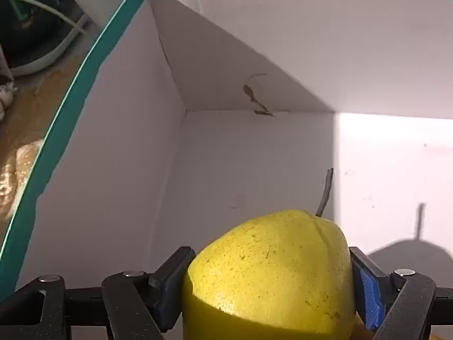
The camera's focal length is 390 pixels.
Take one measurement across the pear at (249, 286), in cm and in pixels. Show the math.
True size ≈ 5.0 cm
Edges: (182, 290), (352, 281)
Apparent size = sqrt((352 - 182)^2 + (290 - 281)^2) = 170 px
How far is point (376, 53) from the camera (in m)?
0.208
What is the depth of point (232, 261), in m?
0.104
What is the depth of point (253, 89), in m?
0.245
